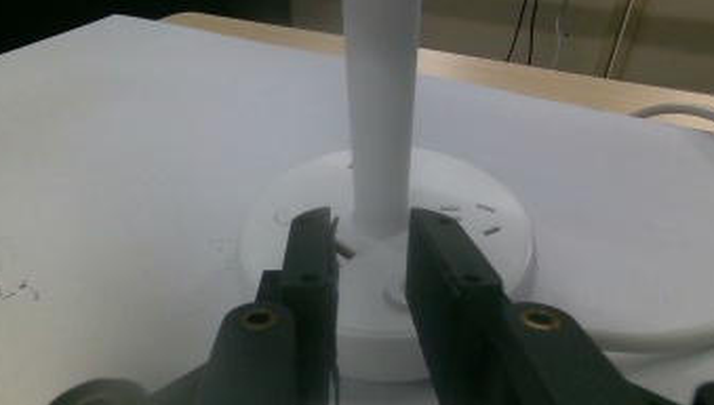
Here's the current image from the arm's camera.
How far are the spot at pixel (116, 133) and the stem seen at (382, 93) from each other? Roughly is fine. Write numbers in words.

twenty-five centimetres

Estimate the distance from the camera to the spot at pixel (209, 36). Roughly is fine. Write numbers in words.

forty-seven centimetres

how far away is the stem seen at (382, 93) from the camera in this shot
Roughly is fine. Write numbers in words.

fourteen centimetres

Which is further off, the spot at pixel (116, 133) or the spot at pixel (72, 47)?

the spot at pixel (72, 47)

Is it the spot at pixel (521, 9) or the spot at pixel (11, 328) that's closer to the camera?

the spot at pixel (11, 328)

What is the depth value of the spot at pixel (502, 28)? Roughly is fine. Write numbers in words.

one hundred thirty-six centimetres

